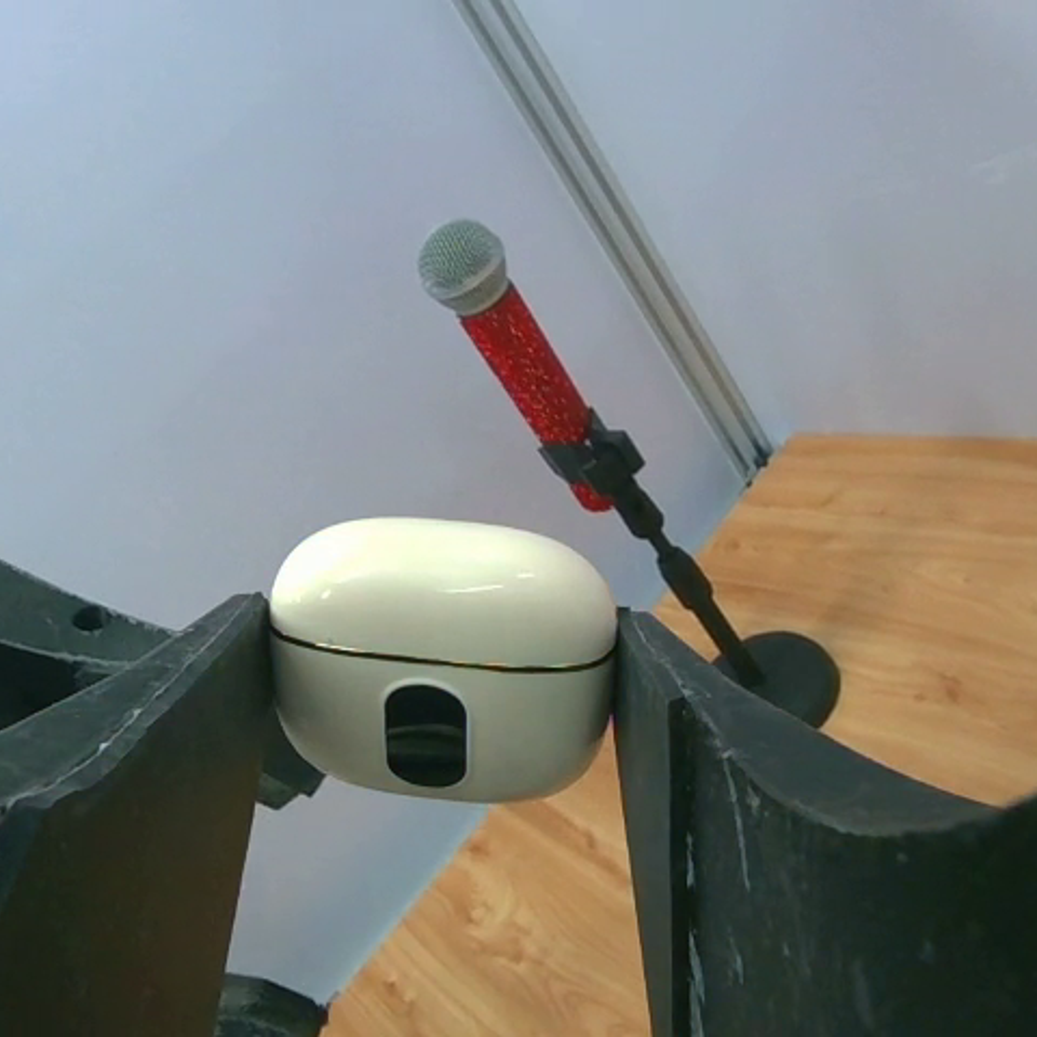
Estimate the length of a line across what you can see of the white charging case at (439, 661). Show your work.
Real size ≈ 4.1 cm
Edges: (429, 796), (450, 522)
Size in the image = √((450 − 429)² + (796 − 522)²) = 275 px
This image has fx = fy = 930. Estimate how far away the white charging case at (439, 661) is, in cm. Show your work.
Distance = focal length × real size ÷ size in the image = 930 × 4.1 ÷ 275 = 13.9 cm
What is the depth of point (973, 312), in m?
0.677
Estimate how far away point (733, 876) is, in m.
0.076
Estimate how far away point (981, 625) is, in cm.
61.9
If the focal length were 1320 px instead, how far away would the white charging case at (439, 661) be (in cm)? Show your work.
Distance = focal length × real size ÷ size in the image = 1320 × 4.1 ÷ 275 = 19.7 cm
